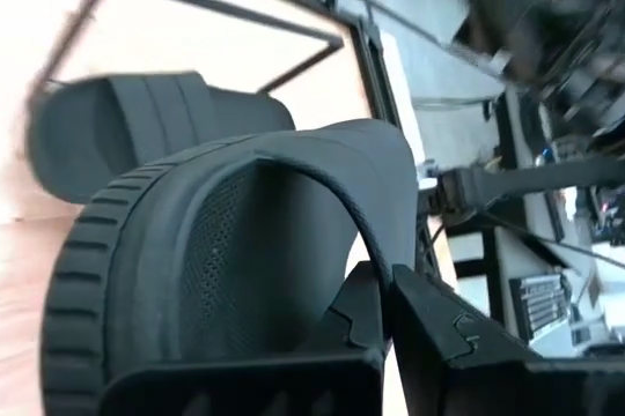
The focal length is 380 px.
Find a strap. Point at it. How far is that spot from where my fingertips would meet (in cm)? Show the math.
Where the fingertips would meet: at (386, 277), depth: about 11.0 cm
Strap: at (164, 102), depth: about 28.6 cm
Forward = object depth - fingertip depth = 28.6 - 11.0 = 17.6 cm
Right of the fingertips: about -15.3 cm
Down from the fingertips: about -10.3 cm
Distance = sqrt(forward^2 + right^2 + down^2) = sqrt(17.6^2 + (-15.3)^2 + (-10.3)^2) = 25.5 cm
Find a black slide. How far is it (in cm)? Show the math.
Position in the image: (115, 121)
Edge pixels: (30, 159), (228, 90)
Apparent span = sqrt((228 - 30)^2 + (159 - 90)^2) = 210 px
True span: about 16.0 cm
Distance from the camera = focal length * true span / apparent span = 380 * 16.0 / 210 = 29.0 cm
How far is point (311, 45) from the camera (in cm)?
61.2
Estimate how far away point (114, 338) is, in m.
0.07
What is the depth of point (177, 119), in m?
0.29
